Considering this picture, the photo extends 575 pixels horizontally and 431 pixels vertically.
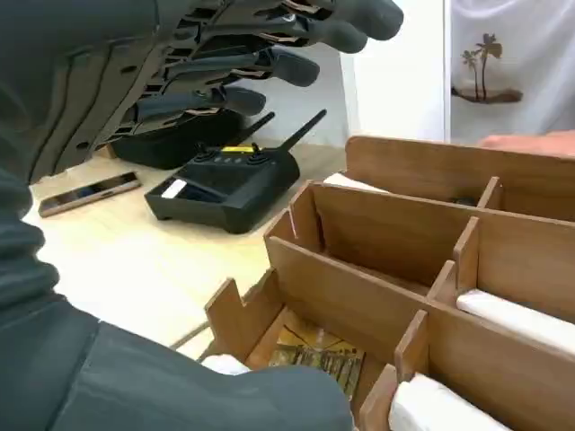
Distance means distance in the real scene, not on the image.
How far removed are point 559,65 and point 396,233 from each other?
2.007 feet

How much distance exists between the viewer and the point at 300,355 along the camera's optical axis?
21.2cm

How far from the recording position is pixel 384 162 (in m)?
0.22

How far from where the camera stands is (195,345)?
0.30 metres

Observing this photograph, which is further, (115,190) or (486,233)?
(115,190)

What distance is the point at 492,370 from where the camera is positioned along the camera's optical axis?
0.458ft

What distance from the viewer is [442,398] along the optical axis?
144 mm

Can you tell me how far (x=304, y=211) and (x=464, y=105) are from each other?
2.163 ft

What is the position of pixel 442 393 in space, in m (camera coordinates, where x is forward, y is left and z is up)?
(0.146, -0.060, -0.068)

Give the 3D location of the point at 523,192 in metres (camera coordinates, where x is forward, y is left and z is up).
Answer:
(0.174, -0.108, 0.011)

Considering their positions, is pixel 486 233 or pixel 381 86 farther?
pixel 381 86

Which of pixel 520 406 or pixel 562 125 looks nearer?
pixel 520 406

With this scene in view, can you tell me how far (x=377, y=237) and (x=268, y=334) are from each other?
86 millimetres

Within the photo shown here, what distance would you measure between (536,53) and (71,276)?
749 mm

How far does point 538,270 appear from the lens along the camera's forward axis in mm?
158

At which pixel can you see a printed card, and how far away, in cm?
(319, 356), 20.7 cm

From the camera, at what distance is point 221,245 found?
1.449ft

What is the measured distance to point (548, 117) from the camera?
25.91 inches
